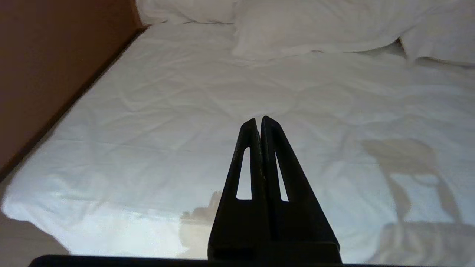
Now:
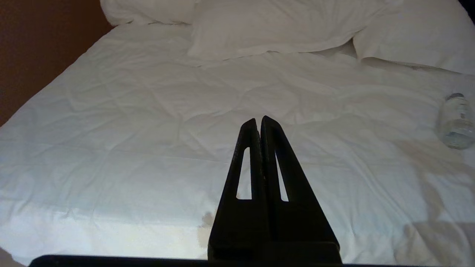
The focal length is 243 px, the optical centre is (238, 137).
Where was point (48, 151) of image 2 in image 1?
[114, 151]
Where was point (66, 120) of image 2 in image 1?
[124, 119]
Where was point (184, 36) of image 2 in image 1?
[224, 35]
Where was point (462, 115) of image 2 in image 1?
out of view
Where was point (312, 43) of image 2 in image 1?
[358, 42]
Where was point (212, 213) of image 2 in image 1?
hidden
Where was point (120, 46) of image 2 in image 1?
[161, 45]
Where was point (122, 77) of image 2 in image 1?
[170, 76]
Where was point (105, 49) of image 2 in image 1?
[147, 49]
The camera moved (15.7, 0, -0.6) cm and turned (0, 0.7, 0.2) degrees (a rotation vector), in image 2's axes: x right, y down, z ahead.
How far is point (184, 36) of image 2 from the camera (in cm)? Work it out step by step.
Match in image 1: (224, 35)
Lens distortion: small
Without the rotation = (224, 35) rotated by (0, -0.7, -0.2) degrees = (221, 35)
Parallax in x = 221 − 184 = 37 px
Pixels from centre = 221 − 238 = -17 px
Depth = (focal length × move right − pixels from centre × move ahead) ÷ parallax = (243 × 15.7 − (-17) × (-0.6)) ÷ 37 = (3815.1 − 10.2) ÷ 37 = 3804.9 ÷ 37 = 102.8 cm
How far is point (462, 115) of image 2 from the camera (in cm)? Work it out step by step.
Match in image 1: out of view, so can't triangulate
Depth by eye ≈ 58.6 cm
